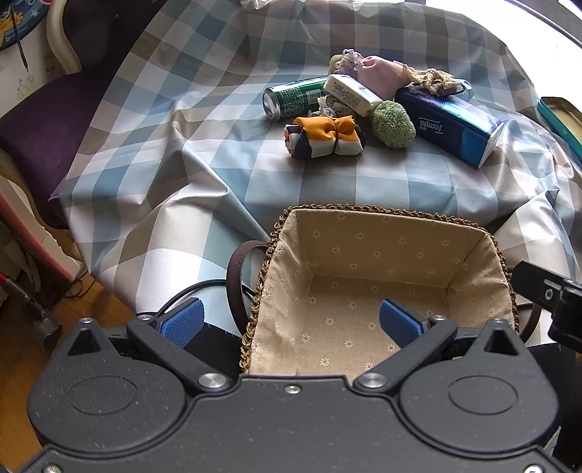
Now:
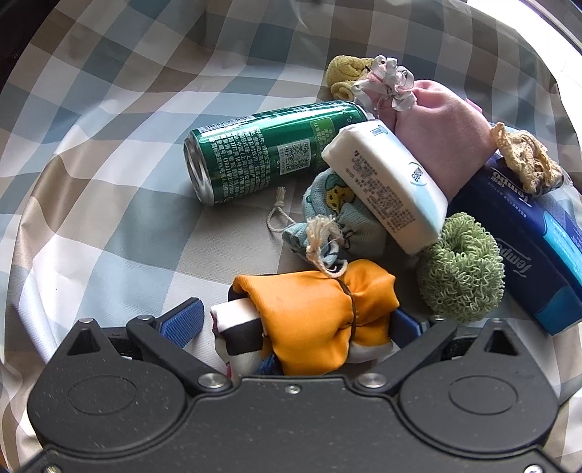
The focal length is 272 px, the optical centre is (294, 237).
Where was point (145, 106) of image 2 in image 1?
[221, 92]
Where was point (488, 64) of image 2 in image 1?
[441, 44]
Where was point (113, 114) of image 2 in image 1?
[200, 97]
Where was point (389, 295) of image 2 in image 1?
[351, 119]
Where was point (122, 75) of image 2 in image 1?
[197, 76]
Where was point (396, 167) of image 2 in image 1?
[351, 85]
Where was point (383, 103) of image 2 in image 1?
[351, 70]
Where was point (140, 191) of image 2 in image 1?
[238, 121]
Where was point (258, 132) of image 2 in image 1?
[297, 87]
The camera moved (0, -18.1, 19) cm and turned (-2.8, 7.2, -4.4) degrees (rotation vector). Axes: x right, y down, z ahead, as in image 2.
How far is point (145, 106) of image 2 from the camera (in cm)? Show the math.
In image 1: (221, 92)
Lens distortion: too large to triangulate
Depth by eye ~ 28.9 cm
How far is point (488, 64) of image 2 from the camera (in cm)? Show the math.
In image 1: (441, 44)
Lens distortion: too large to triangulate
Depth by eye ~ 32.4 cm
